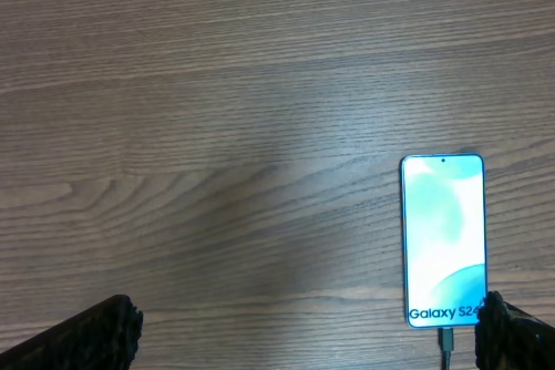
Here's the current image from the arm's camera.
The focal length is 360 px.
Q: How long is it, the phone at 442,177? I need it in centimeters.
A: 16 cm or so.
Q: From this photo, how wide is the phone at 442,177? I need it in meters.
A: I'd estimate 0.07 m.
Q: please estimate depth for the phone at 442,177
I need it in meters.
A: About 0.32 m.
